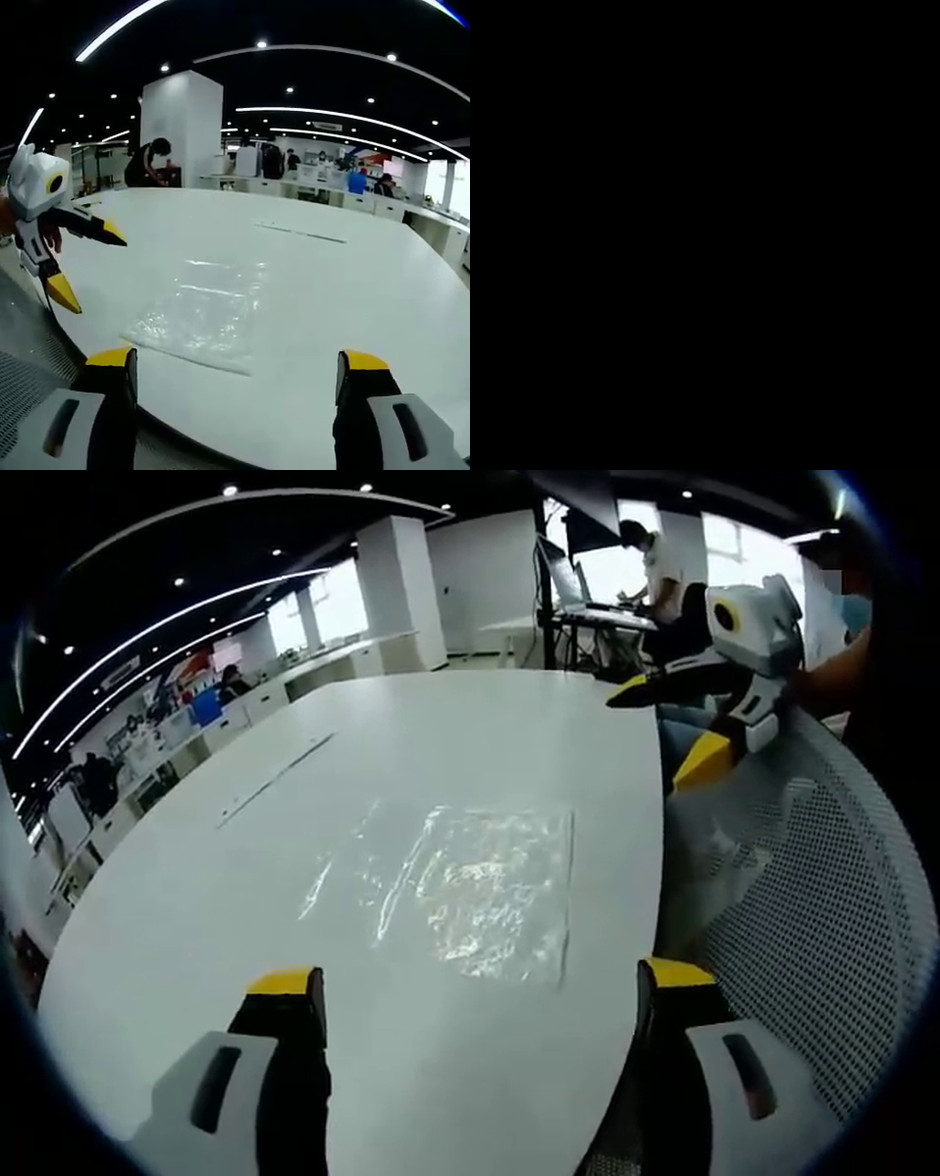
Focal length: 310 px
Query: 10 cm — is the white table at <221, 911> closer than that to the camera?
Result: nope
Query: Tell me whether pixel <354, 1022> is closer to the camera than pixel <608, 581>.
Result: yep
Query: Work out how far pixel <420, 808> is from the camera's viewpoint. Use centimeters.
Result: 33
Query: Range to pixel <638, 726>, in centimeters?
Result: 43
